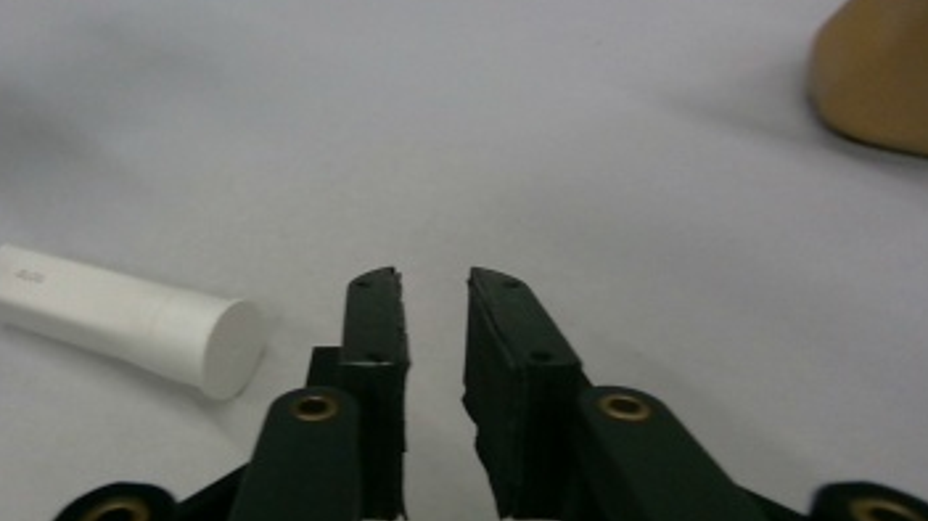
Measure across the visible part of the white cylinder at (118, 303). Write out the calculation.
Actual span: about 2.2 cm
Opposite edges: (101, 352), (129, 275)
Apparent span = sqrt((129 - 101)^2 + (352 - 275)^2) = 82 px
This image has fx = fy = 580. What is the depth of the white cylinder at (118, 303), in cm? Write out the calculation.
Distance from the camera = focal length * actual span / apparent span = 580 * 2.2 / 82 = 15.6 cm
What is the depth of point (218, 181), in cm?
21.3
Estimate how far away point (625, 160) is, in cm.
19.3
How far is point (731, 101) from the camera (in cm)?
20.5
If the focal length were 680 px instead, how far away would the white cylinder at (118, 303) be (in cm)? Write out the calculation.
Distance from the camera = focal length * actual span / apparent span = 680 * 2.2 / 82 = 18.2 cm
